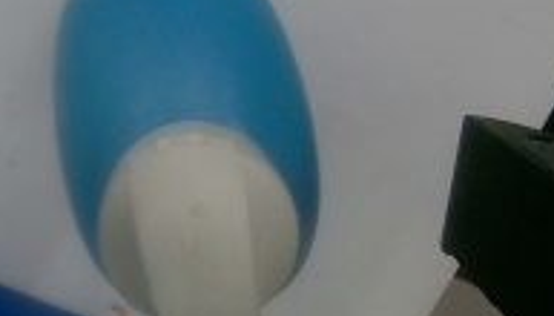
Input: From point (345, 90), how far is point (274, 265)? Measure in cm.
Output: 20.1 cm
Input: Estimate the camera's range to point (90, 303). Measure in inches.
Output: 12.0 in
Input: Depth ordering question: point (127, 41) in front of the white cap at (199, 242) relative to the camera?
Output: no
